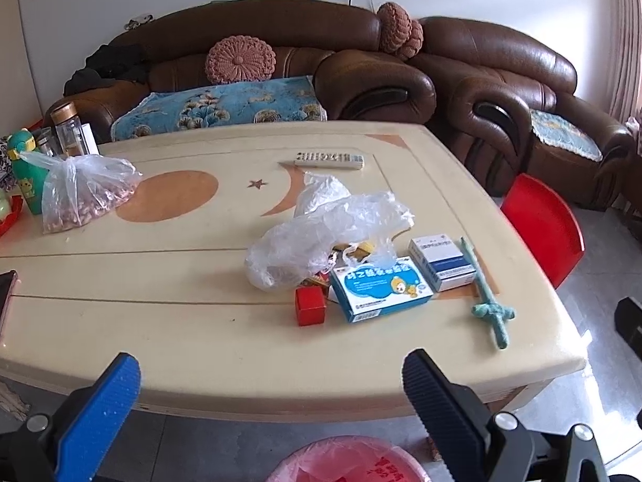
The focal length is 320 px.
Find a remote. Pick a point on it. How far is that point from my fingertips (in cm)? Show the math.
Where the fingertips would meet: at (272, 349), depth ≈ 13.1 cm
Remote: at (328, 159), depth ≈ 61.9 cm
Forward = object depth − fingertip depth = 61.9 − 13.1 = 48.8 cm
Right of the fingertips ≈ 11.1 cm
Down from the fingertips ≈ -24.6 cm
Total distance = √(forward² + right² + down²) = √(48.8² + 11.1² + (-24.6)²) = 55.8 cm
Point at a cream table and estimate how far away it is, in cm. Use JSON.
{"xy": [179, 305], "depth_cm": 38.5}
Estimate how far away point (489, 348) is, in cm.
30.2
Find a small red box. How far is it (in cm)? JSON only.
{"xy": [310, 307], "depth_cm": 33.4}
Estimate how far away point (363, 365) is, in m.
0.309
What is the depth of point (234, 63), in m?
1.424
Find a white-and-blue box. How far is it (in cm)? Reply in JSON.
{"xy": [444, 261], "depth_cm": 37.9}
